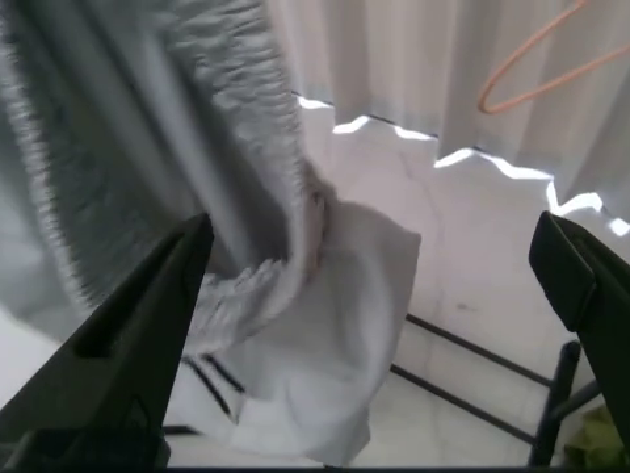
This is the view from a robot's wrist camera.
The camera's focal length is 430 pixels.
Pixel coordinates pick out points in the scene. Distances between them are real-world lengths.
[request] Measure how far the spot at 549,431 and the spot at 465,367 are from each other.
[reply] Looks like 22.6 centimetres.
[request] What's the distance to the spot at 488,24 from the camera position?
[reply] Roughly 107.4 centimetres from the viewpoint.
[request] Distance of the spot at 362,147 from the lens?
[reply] 152.7 centimetres.
